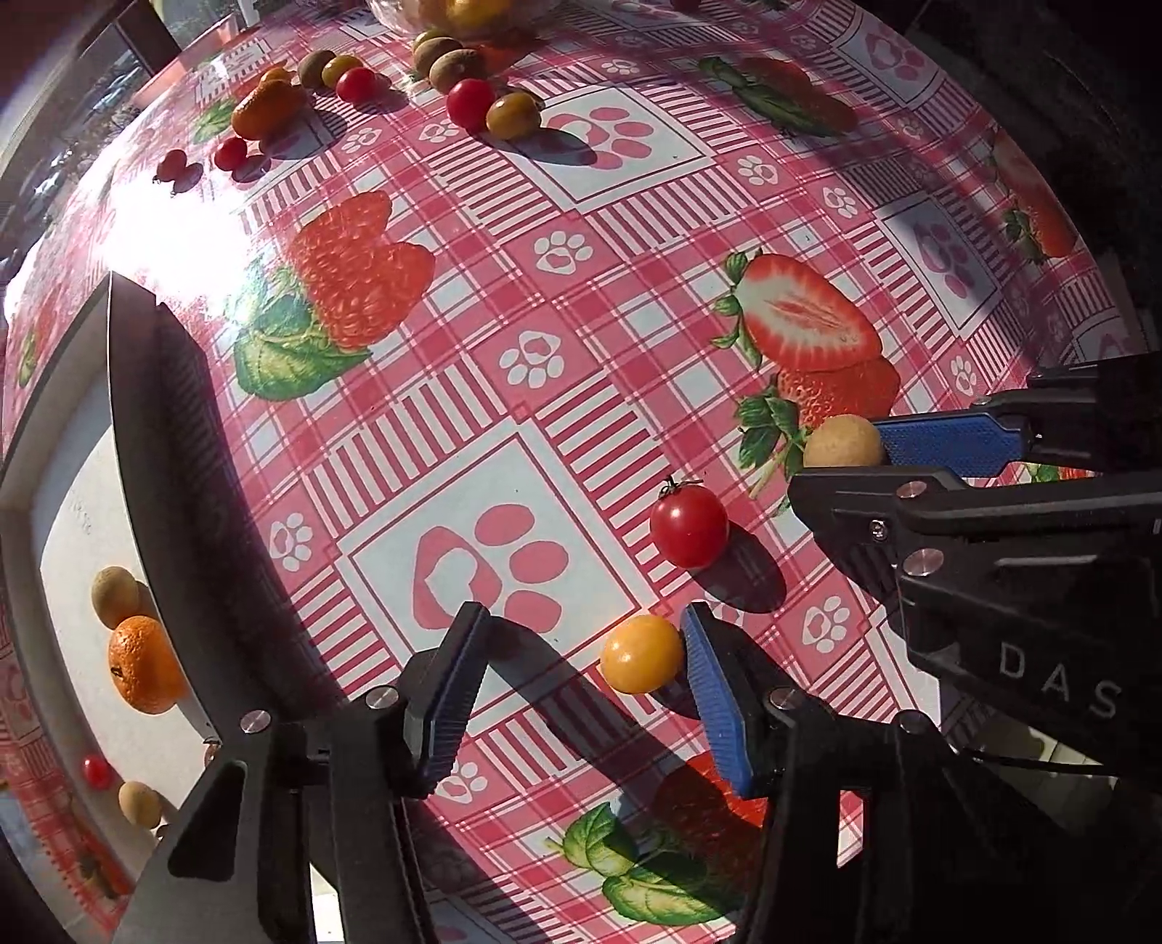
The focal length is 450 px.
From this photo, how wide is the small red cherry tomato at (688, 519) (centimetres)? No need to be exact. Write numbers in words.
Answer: two centimetres
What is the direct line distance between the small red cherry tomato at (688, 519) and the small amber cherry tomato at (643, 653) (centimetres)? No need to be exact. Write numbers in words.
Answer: four centimetres
